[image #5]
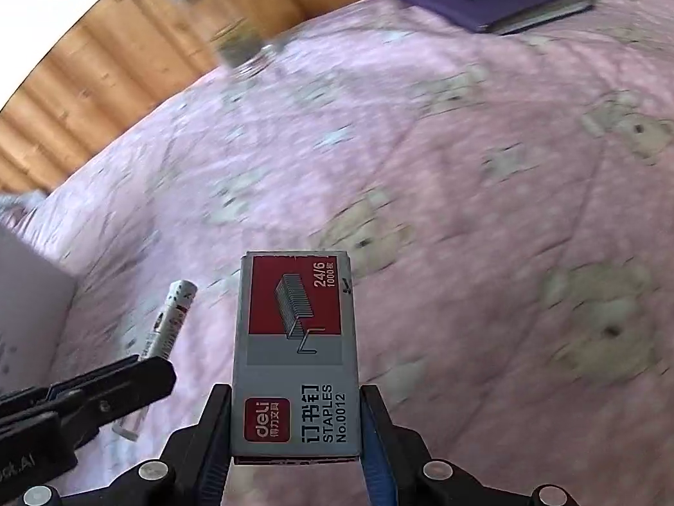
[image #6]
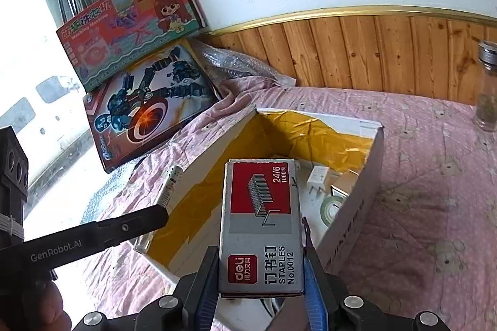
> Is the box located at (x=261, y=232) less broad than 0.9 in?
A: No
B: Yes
A
